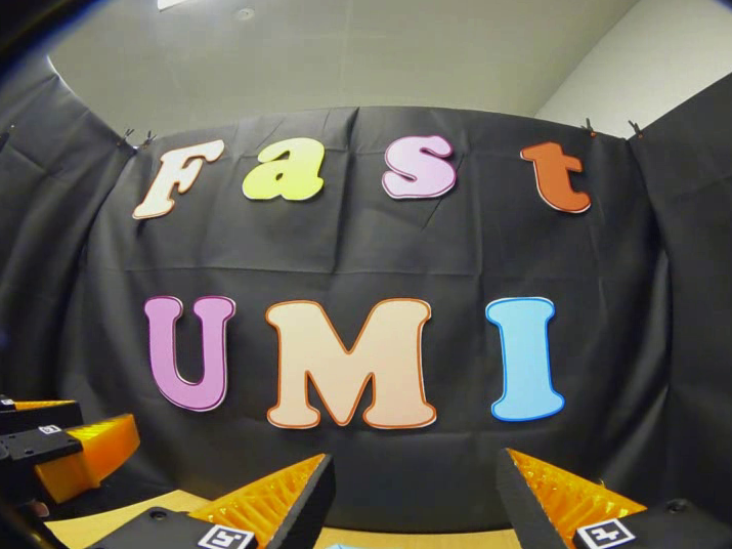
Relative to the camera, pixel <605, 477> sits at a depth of 49cm.
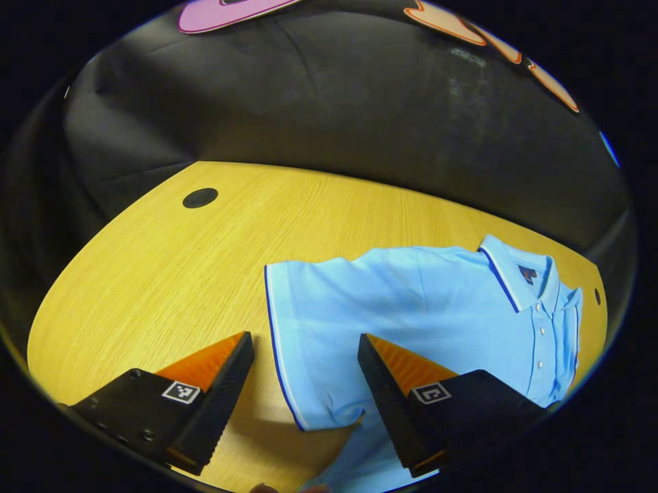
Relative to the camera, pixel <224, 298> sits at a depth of 15cm.
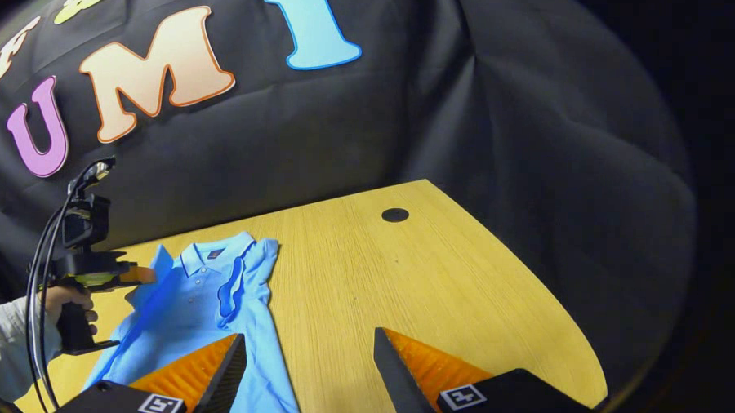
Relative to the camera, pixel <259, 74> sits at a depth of 44cm.
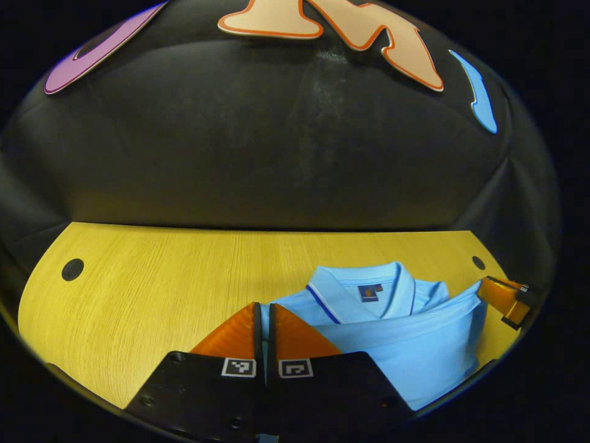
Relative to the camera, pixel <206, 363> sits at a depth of 6cm.
